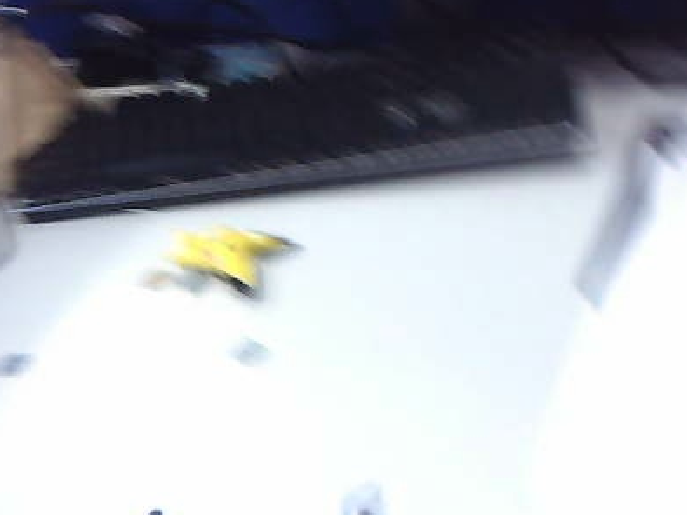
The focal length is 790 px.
How far from the camera would you say pixel (642,23) is?
638 millimetres.
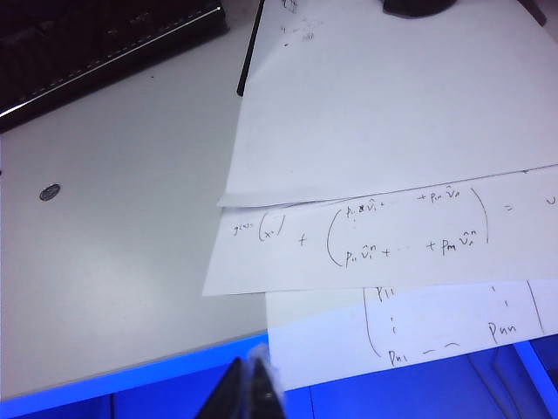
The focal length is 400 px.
How far from the camera would you say pixel (331,318) is?
202 millimetres.
